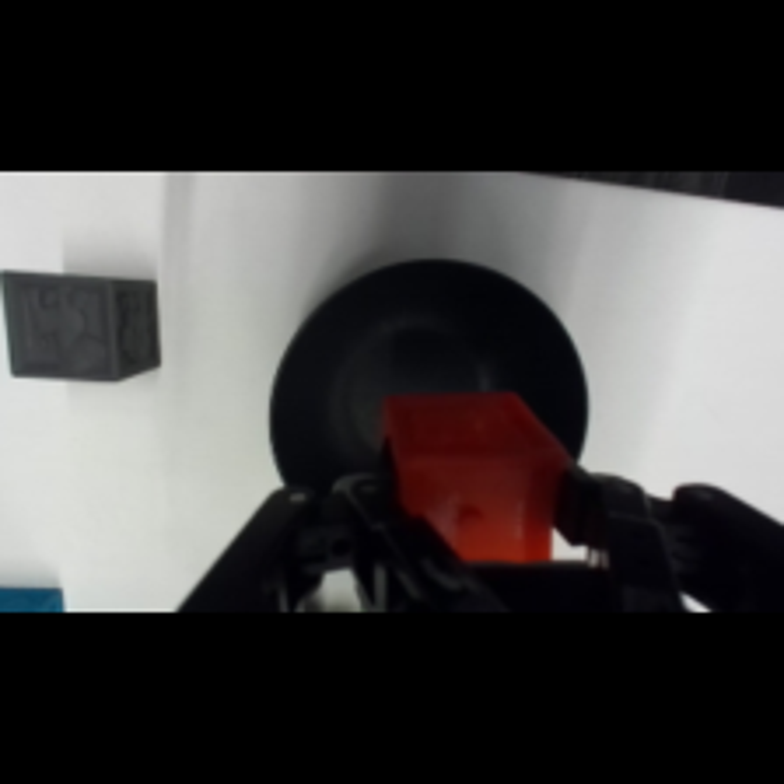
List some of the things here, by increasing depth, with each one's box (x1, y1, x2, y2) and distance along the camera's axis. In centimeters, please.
- dark gray cube: [0, 273, 161, 382]; 21.9 cm
- black bowl: [273, 262, 588, 490]; 27.7 cm

